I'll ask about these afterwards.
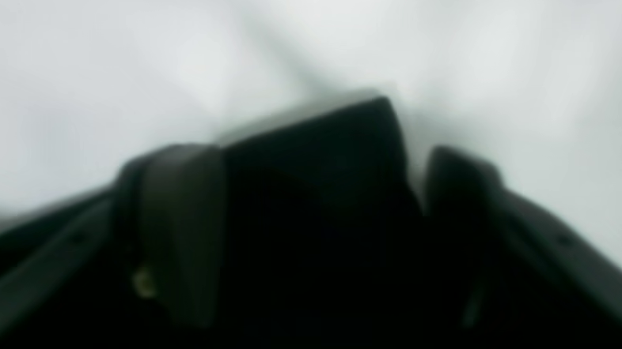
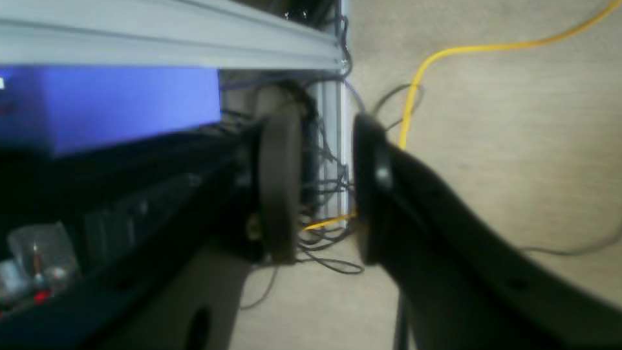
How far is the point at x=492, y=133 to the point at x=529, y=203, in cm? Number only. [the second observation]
11.2

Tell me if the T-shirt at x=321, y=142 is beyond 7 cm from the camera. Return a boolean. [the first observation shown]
true

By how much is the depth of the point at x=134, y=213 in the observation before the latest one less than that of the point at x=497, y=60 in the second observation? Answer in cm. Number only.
37.7

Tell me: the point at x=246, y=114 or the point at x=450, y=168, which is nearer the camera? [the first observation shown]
point at x=450, y=168

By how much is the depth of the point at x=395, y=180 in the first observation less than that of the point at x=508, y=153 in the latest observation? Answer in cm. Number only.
36.9

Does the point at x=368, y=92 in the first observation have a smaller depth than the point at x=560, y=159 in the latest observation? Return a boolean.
true

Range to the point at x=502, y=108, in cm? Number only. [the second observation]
47.3

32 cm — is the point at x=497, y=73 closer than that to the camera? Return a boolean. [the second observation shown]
false

